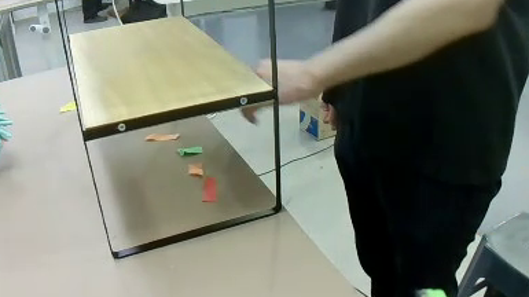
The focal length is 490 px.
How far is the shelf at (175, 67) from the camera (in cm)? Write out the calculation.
Physical span ≈ 20.4 cm
Edges: (73, 89), (232, 55)
Span in the image = √((232 - 73)² + (89 - 55)²) = 163 px
Depth = focal length · physical span / span in the image = 490 · 20.4 / 163 = 61.3 cm
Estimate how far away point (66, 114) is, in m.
0.893
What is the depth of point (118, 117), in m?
0.480
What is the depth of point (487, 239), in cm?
113.4
